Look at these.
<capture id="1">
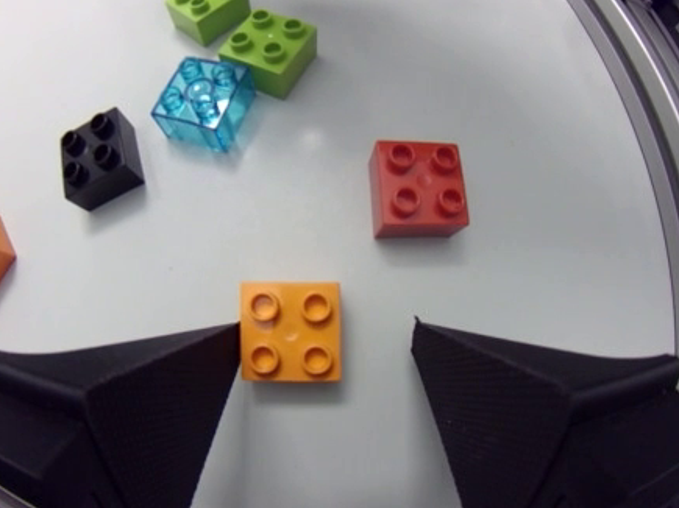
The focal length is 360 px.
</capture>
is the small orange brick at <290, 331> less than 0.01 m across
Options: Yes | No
No
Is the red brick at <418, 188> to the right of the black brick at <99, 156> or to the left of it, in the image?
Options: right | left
right
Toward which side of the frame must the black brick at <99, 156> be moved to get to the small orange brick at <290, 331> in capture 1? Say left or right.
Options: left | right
right
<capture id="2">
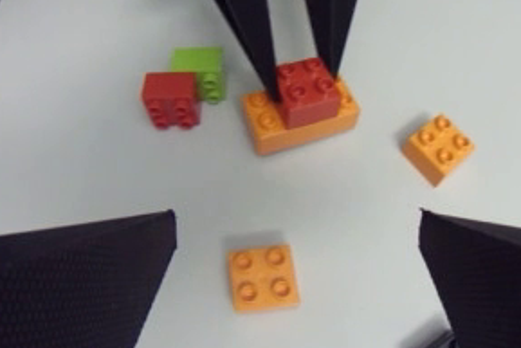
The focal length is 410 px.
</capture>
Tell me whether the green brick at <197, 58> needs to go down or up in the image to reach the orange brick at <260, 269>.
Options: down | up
down
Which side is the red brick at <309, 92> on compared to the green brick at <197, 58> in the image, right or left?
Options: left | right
right
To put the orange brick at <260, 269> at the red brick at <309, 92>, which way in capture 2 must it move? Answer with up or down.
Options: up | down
up
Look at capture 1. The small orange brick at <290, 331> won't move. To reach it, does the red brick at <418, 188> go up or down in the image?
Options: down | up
down
